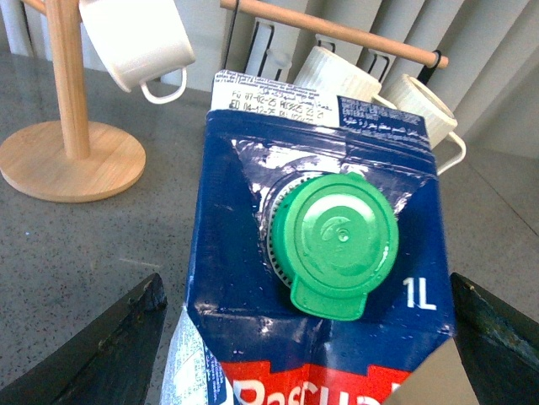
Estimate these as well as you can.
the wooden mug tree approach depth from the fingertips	223 mm
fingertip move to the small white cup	107 mm to the left, then 53 mm up, then 205 mm forward
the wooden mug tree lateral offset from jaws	189 mm to the left
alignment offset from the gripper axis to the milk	2 mm to the right, then 24 mm up
